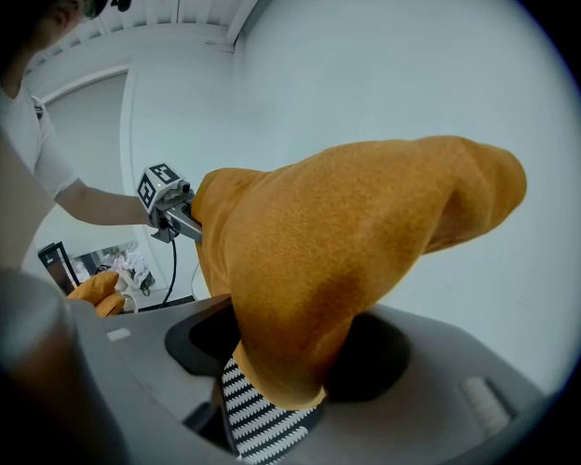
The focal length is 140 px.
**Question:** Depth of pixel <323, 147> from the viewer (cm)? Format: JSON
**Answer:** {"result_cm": 56.3}

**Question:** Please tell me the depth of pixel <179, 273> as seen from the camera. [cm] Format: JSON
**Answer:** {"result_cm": 134.4}

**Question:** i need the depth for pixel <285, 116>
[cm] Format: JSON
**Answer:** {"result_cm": 65.4}

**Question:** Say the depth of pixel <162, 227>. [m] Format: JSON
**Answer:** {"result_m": 0.240}

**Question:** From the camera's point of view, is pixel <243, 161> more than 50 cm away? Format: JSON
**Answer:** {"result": true}

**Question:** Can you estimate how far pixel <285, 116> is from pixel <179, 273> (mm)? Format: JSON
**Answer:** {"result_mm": 1839}

